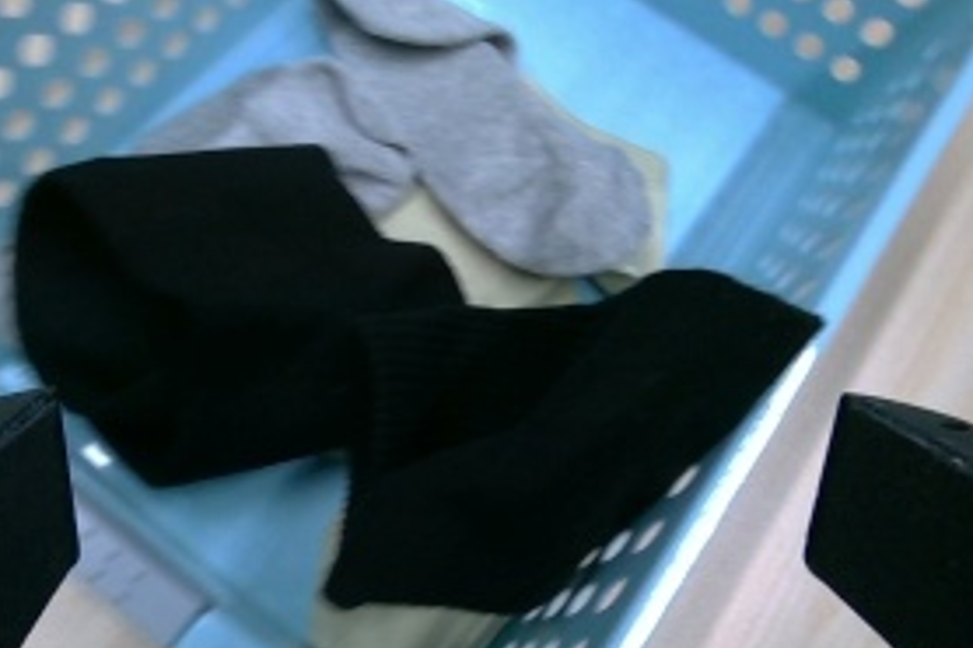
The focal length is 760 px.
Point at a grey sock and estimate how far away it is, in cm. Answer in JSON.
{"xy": [540, 190], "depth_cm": 23.9}
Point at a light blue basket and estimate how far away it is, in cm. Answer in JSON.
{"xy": [799, 96], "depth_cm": 28.5}
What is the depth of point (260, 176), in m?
0.21
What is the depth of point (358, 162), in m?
0.25
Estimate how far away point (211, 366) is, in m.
0.18
